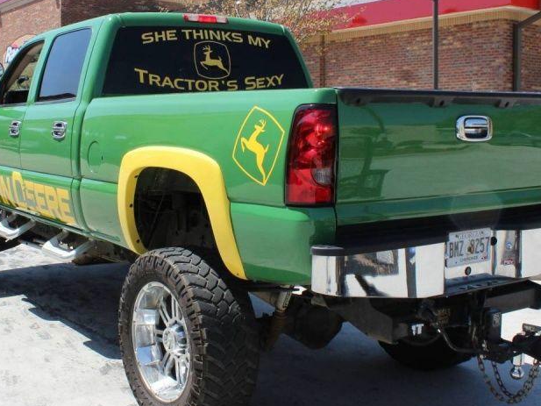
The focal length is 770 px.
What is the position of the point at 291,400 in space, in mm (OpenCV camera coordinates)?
(119, 1117, 4334)

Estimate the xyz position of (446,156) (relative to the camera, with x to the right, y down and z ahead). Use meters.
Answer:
(0.78, -0.21, 3.42)

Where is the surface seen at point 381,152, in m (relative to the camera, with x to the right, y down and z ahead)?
(0.46, -0.21, 3.19)

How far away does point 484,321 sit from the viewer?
3.63 meters

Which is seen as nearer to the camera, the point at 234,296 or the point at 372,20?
the point at 234,296

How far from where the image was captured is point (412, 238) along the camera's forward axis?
321cm

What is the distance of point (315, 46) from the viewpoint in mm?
21316

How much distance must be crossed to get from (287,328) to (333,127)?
1.27 meters

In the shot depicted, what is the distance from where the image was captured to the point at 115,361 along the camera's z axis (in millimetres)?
4934

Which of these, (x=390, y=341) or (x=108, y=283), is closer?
(x=390, y=341)

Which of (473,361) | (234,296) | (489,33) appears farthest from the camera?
(489,33)

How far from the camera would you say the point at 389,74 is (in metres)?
19.7

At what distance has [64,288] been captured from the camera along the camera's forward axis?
6981 mm

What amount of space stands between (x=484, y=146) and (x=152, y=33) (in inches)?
95.0

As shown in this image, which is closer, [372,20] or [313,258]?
[313,258]

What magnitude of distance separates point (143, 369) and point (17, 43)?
28.6 metres

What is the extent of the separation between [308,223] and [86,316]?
3458 millimetres

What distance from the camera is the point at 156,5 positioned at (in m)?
27.8

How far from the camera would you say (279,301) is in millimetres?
3744

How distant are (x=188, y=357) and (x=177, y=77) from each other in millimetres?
2155

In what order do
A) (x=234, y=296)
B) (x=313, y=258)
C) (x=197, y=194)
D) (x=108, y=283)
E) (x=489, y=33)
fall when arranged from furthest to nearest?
(x=489, y=33) → (x=108, y=283) → (x=197, y=194) → (x=234, y=296) → (x=313, y=258)

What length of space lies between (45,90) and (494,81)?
45.4ft

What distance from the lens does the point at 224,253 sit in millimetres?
3491
